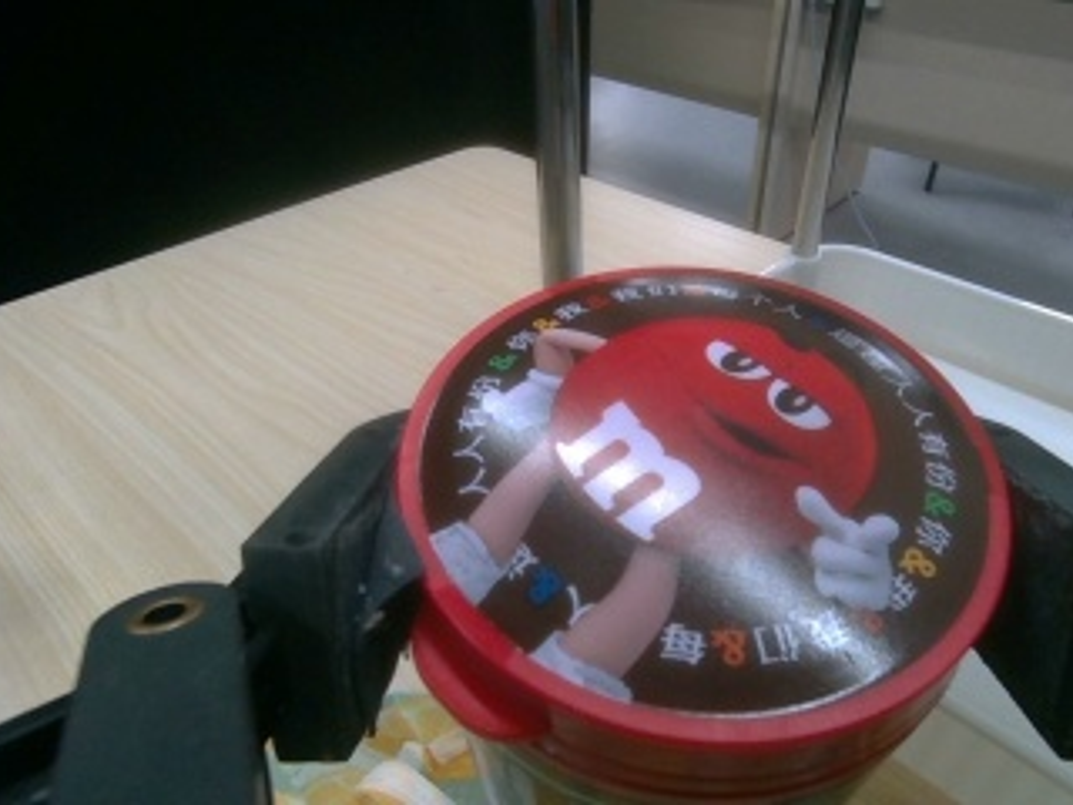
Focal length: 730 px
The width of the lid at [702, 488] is 6 centimeters.
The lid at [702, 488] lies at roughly 8 centimeters from the camera.
